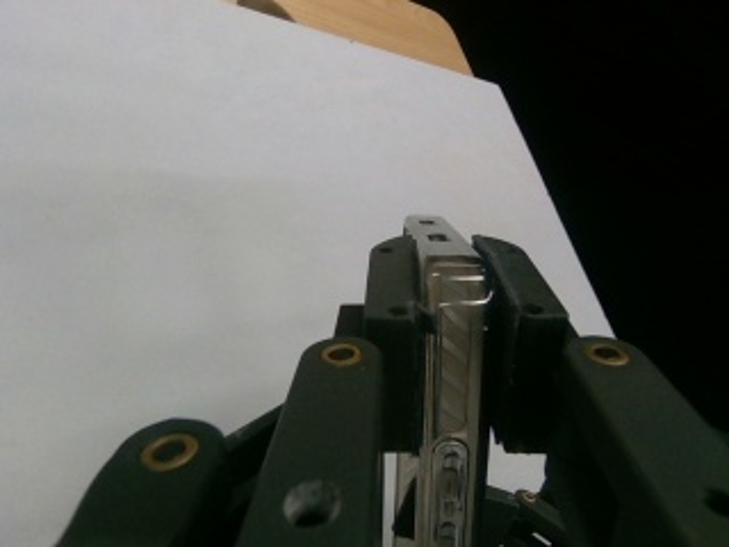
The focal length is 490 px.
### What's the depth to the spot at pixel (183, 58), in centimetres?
25.3 centimetres.

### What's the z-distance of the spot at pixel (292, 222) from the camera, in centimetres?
The depth is 25.5 centimetres.

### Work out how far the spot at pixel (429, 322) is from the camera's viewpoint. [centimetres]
Its depth is about 8.5 centimetres.

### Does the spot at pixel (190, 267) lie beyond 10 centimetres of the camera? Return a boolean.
true

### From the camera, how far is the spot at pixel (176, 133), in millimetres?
The camera is 234 millimetres from the spot at pixel (176, 133).

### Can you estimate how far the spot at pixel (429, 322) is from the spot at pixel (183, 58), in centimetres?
Somewhere around 22.9 centimetres.

